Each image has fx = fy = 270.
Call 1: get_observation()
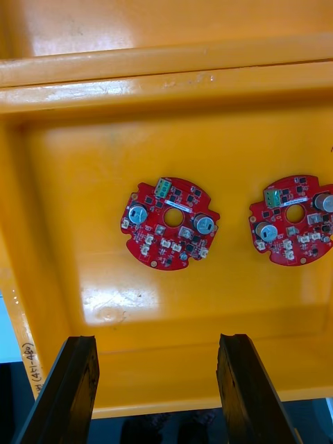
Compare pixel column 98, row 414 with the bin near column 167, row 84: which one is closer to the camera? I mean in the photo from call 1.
The nearer one is the bin near column 167, row 84.
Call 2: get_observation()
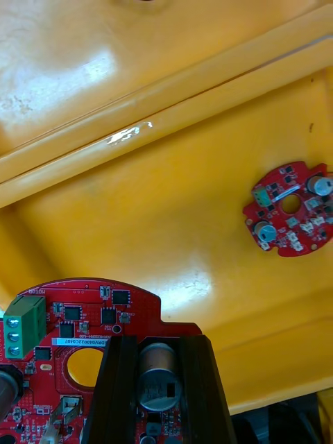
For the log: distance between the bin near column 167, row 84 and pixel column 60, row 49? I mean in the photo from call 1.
My estimate is 11.2 cm.
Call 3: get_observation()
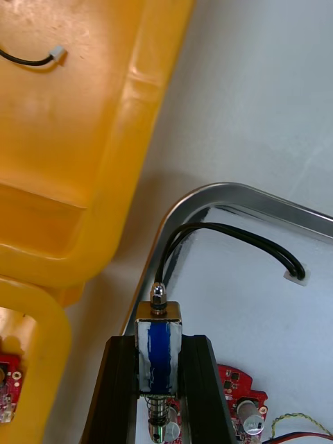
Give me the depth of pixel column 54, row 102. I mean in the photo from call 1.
About 17.5 cm from the camera.
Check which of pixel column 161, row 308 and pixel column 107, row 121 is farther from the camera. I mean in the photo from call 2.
I'd go with pixel column 161, row 308.
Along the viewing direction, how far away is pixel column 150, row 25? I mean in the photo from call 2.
Looks like 20.9 cm.
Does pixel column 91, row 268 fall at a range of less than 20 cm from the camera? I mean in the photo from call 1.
nope
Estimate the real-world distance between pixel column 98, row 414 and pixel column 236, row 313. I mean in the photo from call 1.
They're about 18.0 cm apart.
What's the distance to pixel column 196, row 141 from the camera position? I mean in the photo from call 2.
24.2 cm, roughly.
